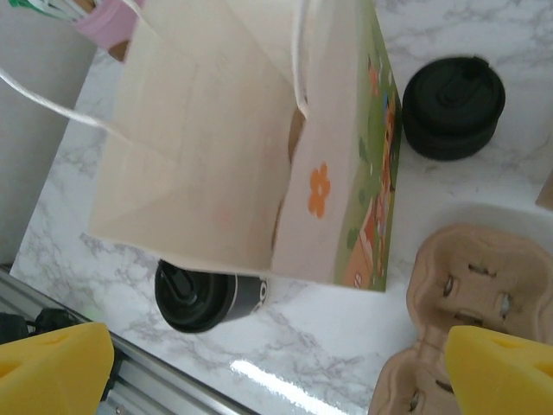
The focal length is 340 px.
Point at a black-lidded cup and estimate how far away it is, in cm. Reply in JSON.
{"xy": [194, 300], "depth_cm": 30.7}
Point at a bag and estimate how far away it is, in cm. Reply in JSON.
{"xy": [196, 183], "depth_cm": 25.4}
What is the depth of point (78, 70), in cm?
72.9
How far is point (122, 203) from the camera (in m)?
0.194
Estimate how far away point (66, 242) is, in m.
0.594
